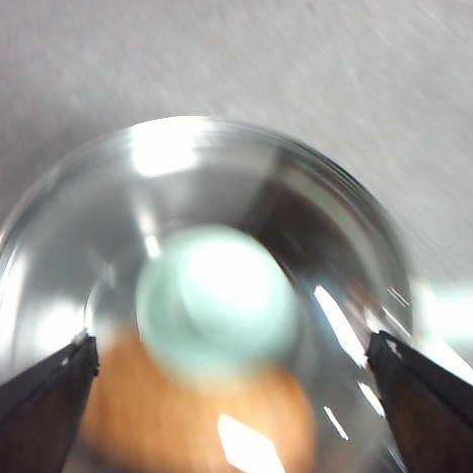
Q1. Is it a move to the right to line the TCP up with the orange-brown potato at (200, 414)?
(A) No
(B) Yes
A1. A

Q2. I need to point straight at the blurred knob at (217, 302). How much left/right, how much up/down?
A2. left 0.006 m, up 0.005 m

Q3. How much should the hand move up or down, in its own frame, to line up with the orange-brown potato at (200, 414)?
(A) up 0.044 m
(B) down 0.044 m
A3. B

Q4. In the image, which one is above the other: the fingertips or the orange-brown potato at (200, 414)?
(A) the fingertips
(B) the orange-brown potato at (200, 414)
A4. A

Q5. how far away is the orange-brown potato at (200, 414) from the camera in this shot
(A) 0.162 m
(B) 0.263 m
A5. A

